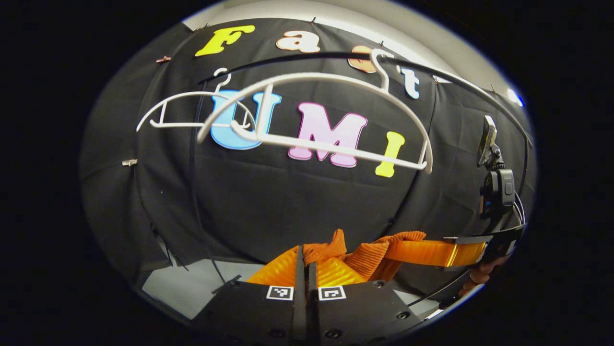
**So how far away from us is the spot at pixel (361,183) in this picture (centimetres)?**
81.5 centimetres

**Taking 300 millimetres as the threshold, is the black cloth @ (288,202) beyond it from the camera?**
yes

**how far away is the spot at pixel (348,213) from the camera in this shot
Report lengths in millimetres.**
863 millimetres

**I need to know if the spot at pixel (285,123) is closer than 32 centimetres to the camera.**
no

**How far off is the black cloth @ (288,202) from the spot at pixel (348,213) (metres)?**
0.370 metres

